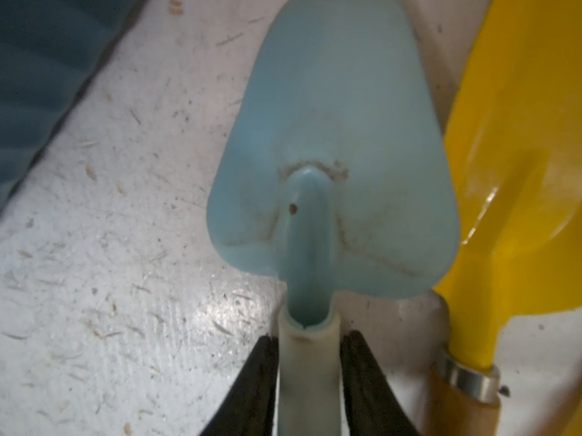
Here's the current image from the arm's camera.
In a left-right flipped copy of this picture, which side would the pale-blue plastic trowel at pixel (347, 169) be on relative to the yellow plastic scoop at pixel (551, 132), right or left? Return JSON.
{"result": "right"}
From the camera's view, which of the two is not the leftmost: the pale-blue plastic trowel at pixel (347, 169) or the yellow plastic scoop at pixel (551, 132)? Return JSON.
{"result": "the yellow plastic scoop"}
